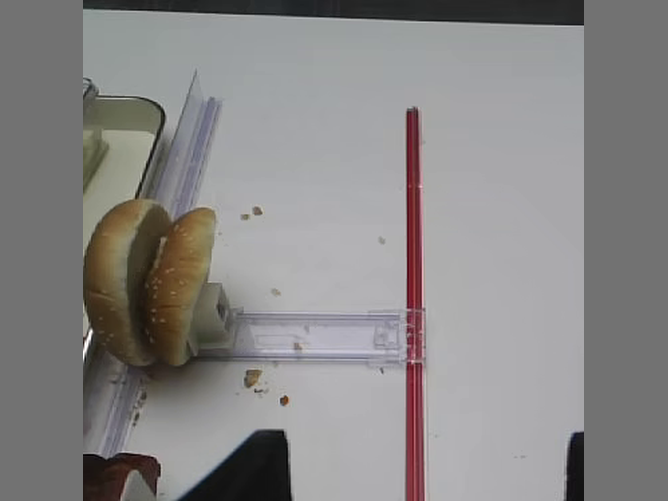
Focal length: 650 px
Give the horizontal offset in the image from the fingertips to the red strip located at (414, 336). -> Left 0.3in.
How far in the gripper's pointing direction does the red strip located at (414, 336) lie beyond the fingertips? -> 10.7in.
